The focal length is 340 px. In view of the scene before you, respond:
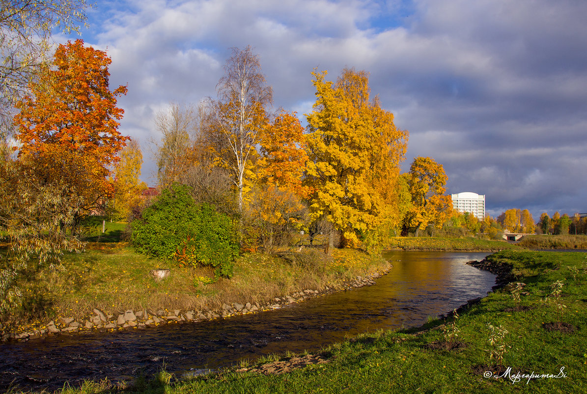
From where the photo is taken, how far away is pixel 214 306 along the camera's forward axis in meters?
15.2

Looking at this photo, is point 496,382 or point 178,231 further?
point 178,231

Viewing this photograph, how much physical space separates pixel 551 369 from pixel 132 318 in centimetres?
1303

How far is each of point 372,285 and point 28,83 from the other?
21.2m

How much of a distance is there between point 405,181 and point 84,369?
54608 millimetres

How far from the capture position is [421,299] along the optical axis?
1870cm

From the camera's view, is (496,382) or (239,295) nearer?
(496,382)

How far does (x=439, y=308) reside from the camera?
16.6 metres

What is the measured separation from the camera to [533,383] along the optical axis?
589 centimetres

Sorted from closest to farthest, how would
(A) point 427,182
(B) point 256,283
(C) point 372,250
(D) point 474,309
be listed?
(D) point 474,309
(B) point 256,283
(C) point 372,250
(A) point 427,182

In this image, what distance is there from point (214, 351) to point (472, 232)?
76134 millimetres

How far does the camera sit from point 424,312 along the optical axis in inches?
622

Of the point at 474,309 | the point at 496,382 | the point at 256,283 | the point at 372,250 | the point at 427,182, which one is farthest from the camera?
the point at 427,182

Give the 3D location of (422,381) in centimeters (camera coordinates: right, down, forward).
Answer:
(232, 331, 609)

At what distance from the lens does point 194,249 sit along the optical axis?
55.0ft

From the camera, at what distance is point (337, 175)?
26.5 m

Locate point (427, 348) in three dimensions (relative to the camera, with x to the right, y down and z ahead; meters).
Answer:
(3.12, 3.52, 7.92)

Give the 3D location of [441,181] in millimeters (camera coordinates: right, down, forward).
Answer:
(23806, -2444, 54500)

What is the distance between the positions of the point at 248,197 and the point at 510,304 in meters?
14.4

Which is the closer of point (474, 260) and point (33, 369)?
point (33, 369)

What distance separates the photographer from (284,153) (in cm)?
2297

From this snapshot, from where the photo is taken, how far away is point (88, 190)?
17.5 meters

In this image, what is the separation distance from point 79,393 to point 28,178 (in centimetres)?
681
